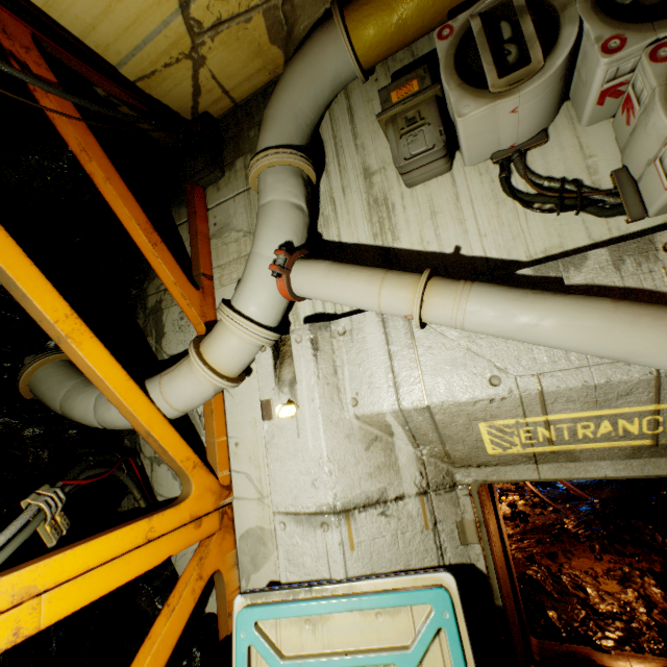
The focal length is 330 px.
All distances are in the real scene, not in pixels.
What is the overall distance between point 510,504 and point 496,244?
7.59 meters

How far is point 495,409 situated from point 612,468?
97cm

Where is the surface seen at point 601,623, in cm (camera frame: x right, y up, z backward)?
(329, -356, -409)

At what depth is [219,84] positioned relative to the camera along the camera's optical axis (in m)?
3.93

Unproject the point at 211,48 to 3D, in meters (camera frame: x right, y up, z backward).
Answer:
(-1.30, 3.02, -3.53)

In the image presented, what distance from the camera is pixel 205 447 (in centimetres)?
393

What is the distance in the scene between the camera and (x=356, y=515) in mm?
2701

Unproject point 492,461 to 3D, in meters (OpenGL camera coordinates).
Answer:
(1.31, -1.05, -2.75)

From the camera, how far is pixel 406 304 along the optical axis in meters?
2.42

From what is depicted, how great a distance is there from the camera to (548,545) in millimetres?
6012

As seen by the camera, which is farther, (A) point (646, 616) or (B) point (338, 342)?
(A) point (646, 616)

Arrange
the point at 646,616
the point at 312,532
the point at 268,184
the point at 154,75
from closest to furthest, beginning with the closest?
1. the point at 312,532
2. the point at 268,184
3. the point at 154,75
4. the point at 646,616

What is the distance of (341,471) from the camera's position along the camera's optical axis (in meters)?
2.75

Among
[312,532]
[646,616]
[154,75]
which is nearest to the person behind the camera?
[312,532]

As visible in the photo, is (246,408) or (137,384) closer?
(137,384)

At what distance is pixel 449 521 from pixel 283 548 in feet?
4.68

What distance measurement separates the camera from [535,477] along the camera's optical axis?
2652mm

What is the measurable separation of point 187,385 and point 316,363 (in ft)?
4.00

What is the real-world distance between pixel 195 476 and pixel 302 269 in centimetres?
231

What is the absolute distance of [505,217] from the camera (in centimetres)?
272

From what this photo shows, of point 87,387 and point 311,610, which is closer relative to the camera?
point 311,610

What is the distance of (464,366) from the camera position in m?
2.47

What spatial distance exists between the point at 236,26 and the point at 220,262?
238 cm
